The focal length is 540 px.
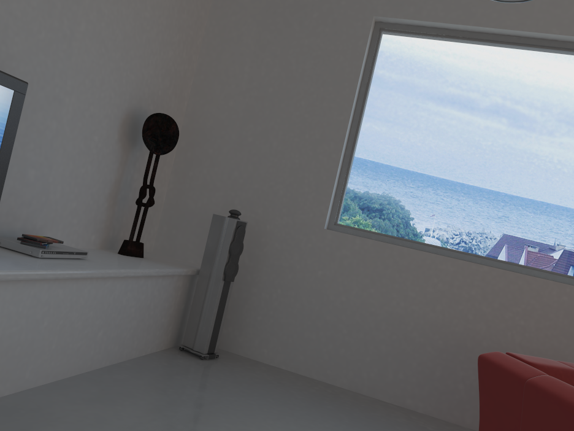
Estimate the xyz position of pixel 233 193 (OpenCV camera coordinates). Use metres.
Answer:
(-0.47, -0.19, 4.73)

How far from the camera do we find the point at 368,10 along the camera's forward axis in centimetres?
453

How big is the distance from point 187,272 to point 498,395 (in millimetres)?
2360

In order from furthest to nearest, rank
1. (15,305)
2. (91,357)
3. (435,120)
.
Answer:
(435,120), (91,357), (15,305)

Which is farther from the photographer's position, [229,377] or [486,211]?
[486,211]

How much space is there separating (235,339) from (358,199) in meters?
1.57

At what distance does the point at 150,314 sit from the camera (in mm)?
3883

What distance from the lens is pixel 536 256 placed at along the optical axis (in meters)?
4.12

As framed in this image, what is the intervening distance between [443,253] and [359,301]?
30.1 inches

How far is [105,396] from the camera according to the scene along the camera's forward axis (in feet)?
9.74

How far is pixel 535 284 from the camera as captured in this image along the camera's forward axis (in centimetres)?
399

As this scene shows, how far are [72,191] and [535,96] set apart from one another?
3.51 metres

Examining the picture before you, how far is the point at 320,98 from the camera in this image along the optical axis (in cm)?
458

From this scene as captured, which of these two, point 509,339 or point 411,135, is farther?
point 411,135

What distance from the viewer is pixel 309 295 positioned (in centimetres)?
445

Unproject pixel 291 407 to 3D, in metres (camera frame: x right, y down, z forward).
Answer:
(0.03, 1.25, 3.54)

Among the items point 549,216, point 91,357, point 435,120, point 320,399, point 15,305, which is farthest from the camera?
point 435,120

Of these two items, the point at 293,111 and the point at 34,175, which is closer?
the point at 34,175

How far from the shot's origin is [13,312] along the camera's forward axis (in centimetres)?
261

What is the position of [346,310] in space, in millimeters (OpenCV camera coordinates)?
(479, 764, 4357)

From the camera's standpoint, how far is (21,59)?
3.09 m

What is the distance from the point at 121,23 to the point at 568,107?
3362mm

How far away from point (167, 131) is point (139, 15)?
859 mm
